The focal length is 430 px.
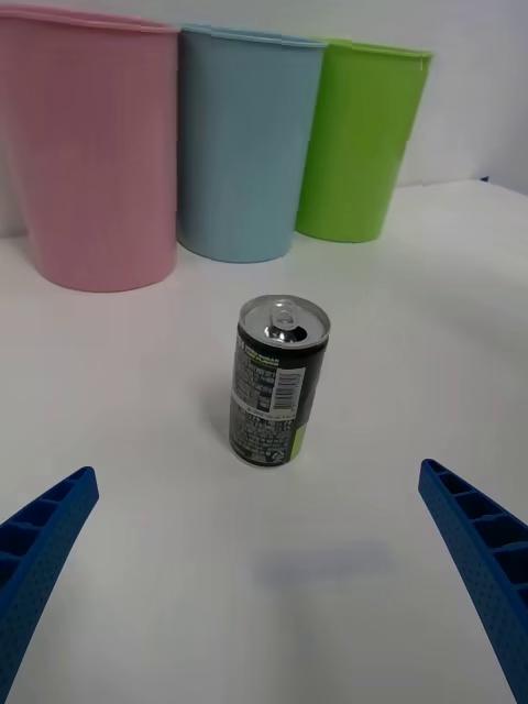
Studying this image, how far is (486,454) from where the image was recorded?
315 millimetres

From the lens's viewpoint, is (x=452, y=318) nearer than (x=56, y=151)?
No

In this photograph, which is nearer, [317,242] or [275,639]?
[275,639]

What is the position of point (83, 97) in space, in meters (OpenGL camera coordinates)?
(-0.137, 0.196, -0.327)

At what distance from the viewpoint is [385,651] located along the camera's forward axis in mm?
210

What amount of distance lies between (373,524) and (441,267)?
40.6cm

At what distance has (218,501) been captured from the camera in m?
0.27

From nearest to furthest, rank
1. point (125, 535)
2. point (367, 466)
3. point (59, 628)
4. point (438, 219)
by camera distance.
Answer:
point (59, 628) → point (125, 535) → point (367, 466) → point (438, 219)

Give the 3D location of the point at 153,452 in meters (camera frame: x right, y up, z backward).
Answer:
(-0.073, -0.066, -0.288)

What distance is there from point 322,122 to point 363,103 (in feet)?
0.16

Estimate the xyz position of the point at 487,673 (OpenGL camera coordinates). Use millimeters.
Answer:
(109, -155, -207)

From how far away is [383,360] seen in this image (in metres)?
0.39

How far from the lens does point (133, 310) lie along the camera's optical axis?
41.9 cm

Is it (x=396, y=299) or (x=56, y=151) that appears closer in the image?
(x=56, y=151)

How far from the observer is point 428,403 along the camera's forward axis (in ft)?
1.16

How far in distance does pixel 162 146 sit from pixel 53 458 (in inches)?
11.11

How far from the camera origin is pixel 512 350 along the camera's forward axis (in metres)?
0.43

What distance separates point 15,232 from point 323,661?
0.54 m

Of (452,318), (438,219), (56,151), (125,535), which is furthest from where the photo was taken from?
(438,219)

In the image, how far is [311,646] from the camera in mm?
209

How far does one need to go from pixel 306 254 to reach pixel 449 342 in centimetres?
21.8

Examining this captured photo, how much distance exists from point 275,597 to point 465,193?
86.7 cm

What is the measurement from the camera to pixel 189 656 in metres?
0.20
